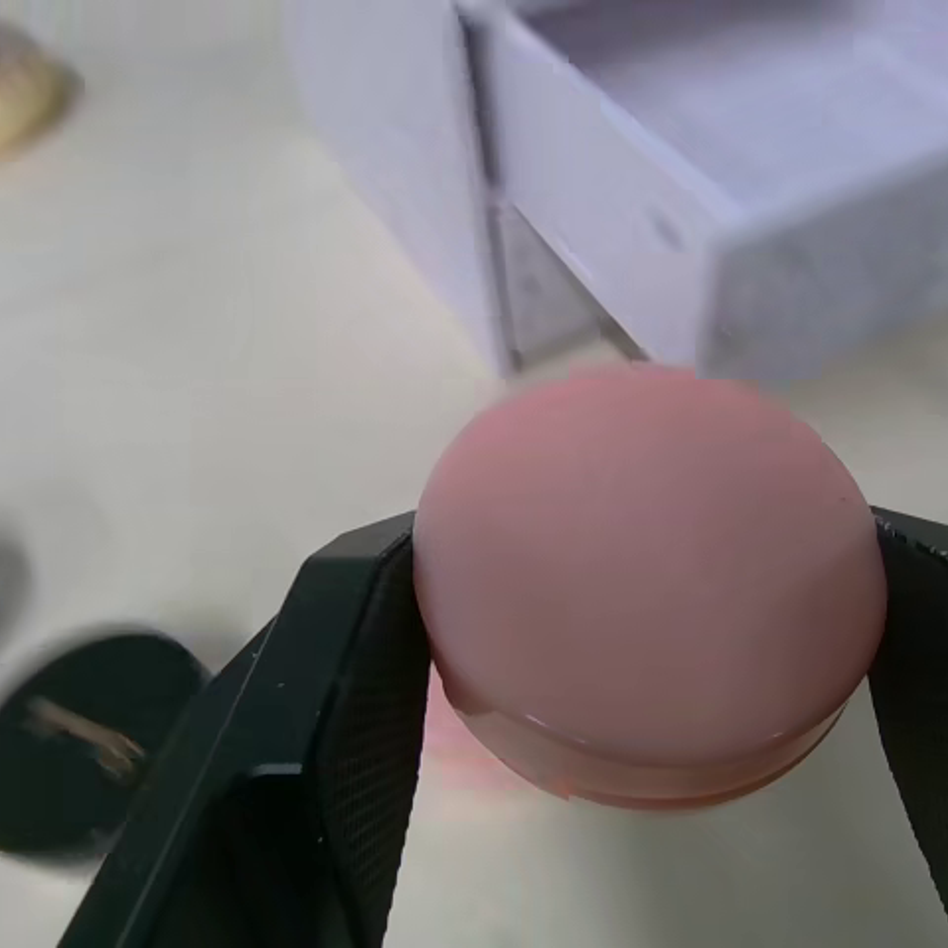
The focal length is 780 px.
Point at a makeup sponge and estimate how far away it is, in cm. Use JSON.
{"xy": [650, 573], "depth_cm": 8.3}
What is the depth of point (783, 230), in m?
0.139
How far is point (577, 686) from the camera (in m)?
0.076
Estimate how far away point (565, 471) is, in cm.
9.2
